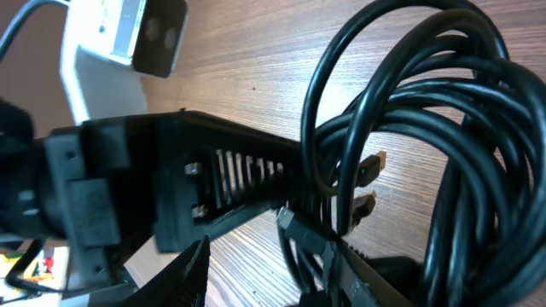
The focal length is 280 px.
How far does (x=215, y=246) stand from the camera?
1.525 feet

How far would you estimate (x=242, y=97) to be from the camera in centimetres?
45.1

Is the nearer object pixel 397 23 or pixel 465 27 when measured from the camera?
pixel 465 27

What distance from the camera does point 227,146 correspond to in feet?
0.41

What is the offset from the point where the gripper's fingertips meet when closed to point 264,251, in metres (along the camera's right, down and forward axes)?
(-0.007, 0.104, 0.291)

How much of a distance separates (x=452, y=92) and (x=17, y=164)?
0.20 m

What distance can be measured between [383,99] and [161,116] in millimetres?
89

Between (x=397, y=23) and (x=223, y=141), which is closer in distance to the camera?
(x=223, y=141)

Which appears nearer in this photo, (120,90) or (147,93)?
(120,90)

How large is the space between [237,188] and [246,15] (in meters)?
0.42

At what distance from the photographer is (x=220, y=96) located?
49.6 cm

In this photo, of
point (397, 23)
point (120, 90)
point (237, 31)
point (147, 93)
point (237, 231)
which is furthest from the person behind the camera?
point (147, 93)

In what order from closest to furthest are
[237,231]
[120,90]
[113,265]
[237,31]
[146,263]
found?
[113,265]
[120,90]
[237,231]
[237,31]
[146,263]

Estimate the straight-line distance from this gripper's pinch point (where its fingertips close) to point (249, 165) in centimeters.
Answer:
4.7

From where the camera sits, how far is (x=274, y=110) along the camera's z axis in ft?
1.31

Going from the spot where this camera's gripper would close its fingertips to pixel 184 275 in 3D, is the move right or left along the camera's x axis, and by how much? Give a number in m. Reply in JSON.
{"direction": "left", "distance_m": 0.021}

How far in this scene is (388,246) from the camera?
0.889 feet

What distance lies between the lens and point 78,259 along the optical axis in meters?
0.10

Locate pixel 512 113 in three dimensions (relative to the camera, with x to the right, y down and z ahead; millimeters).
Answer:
(92, -15, 104)

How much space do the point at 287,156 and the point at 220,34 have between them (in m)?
0.45

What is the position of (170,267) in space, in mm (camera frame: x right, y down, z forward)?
(-25, 29, 70)

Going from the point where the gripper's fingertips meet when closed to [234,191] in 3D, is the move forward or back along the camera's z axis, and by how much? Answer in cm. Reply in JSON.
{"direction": "forward", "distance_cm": 3.6}

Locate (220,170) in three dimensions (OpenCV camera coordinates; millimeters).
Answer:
(-23, 8, 127)

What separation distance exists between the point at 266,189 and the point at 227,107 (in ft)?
1.20

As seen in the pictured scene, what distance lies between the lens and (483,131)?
0.11m

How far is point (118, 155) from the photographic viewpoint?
10.2 centimetres

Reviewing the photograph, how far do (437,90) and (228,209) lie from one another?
0.10m
